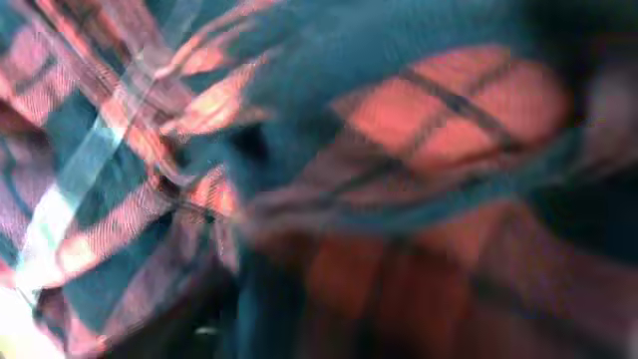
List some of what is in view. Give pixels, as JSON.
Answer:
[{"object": "plaid cloth", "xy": [298, 171]}]

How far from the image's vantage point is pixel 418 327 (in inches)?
2.85

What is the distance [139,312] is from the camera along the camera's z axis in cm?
12.1

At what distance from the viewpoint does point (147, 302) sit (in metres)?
0.120
